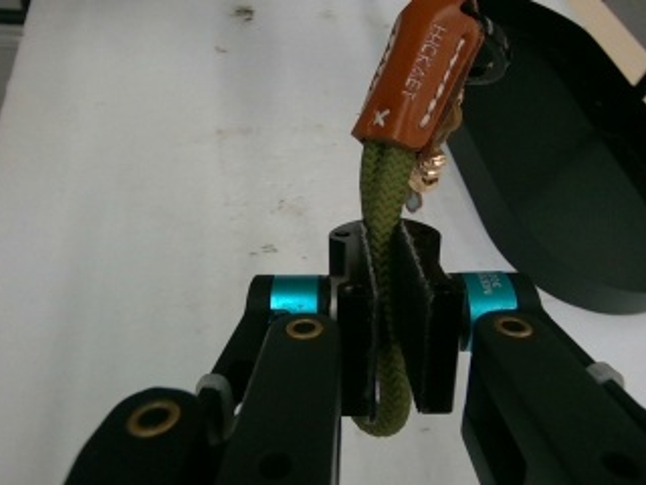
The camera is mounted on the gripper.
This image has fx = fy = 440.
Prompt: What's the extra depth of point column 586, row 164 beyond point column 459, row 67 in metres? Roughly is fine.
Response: Depth difference is 0.24 meters.

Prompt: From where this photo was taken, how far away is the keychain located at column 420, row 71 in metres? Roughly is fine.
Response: Its depth is about 0.08 meters.

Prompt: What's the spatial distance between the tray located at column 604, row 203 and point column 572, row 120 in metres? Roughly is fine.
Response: The distance is about 0.08 meters.

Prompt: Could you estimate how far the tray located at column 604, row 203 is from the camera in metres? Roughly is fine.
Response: About 0.31 meters from the camera.

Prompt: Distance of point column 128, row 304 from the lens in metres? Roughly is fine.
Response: 0.23 meters or so.

